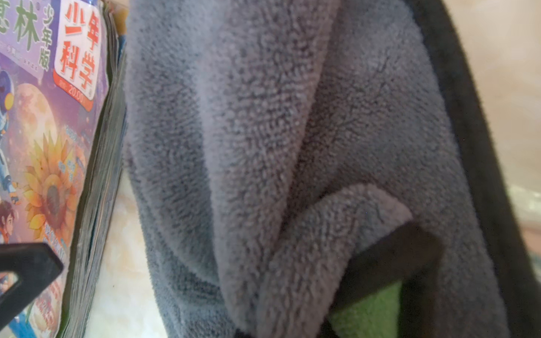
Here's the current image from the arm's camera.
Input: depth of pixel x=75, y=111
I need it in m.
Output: Roughly 0.150 m.
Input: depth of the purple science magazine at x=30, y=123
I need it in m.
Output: Roughly 0.174 m.
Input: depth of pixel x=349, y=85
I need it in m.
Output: Roughly 0.071 m.
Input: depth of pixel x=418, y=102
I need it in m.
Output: Roughly 0.074 m.
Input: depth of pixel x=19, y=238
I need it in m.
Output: Roughly 0.201 m.
